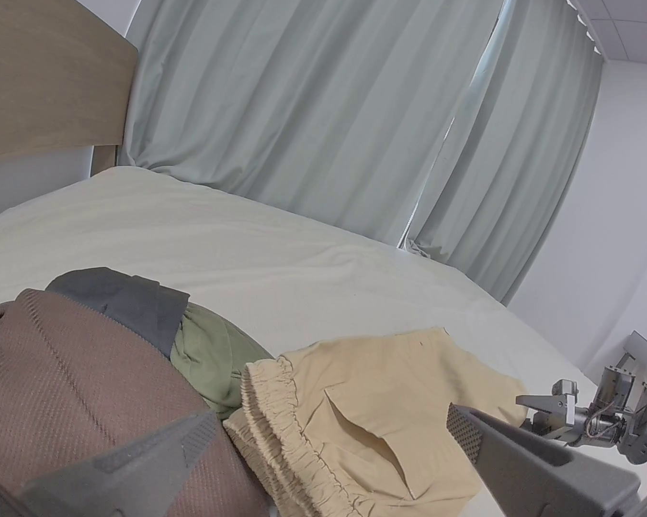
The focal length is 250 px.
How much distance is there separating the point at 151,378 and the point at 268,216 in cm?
78.2

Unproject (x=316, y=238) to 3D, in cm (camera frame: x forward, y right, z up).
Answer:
(84.9, -2.3, 6.8)

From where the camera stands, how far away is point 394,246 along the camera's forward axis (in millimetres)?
1398

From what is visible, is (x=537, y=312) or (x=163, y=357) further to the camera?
(x=537, y=312)

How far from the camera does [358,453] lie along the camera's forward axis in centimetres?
14.8

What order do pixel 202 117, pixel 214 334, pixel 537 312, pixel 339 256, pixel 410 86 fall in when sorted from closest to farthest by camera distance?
pixel 214 334 < pixel 339 256 < pixel 202 117 < pixel 410 86 < pixel 537 312

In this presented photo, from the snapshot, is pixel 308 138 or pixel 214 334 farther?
pixel 308 138

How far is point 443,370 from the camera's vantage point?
0.35m

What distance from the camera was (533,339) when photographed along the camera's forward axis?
0.81 meters

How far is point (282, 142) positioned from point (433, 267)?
0.96 meters

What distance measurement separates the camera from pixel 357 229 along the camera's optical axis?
130.9 cm

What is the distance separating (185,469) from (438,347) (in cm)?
46.8

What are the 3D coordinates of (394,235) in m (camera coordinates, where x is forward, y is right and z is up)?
(1.369, 0.396, 0.136)

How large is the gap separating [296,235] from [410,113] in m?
0.86

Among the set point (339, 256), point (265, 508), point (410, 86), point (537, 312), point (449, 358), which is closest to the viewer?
point (265, 508)

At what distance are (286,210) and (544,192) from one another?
1.91 m

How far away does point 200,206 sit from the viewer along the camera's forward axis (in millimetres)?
694

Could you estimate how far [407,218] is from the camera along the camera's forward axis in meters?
1.35

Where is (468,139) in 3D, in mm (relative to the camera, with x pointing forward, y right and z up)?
(1207, 798, 680)

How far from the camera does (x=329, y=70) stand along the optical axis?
0.93m

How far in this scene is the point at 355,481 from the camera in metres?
0.12

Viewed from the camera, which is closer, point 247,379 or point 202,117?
point 247,379

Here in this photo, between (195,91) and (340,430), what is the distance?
1171 mm
